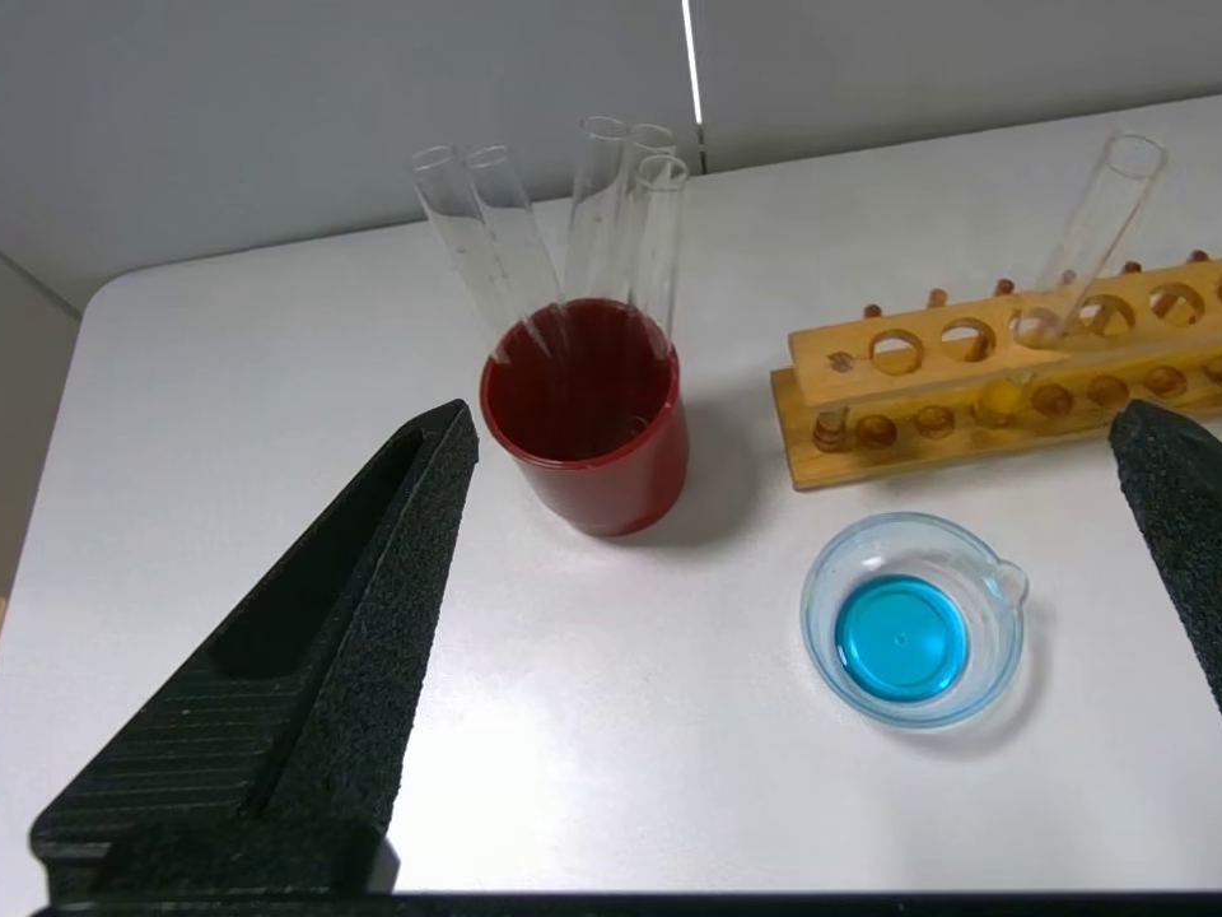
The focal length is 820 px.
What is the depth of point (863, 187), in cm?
49.6
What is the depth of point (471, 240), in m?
0.304
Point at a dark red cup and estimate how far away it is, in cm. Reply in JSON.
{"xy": [588, 414], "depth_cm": 39.6}
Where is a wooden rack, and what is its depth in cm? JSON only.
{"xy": [1198, 331], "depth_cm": 33.2}
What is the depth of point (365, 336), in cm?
47.2
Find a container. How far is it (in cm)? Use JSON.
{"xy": [914, 619], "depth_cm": 37.2}
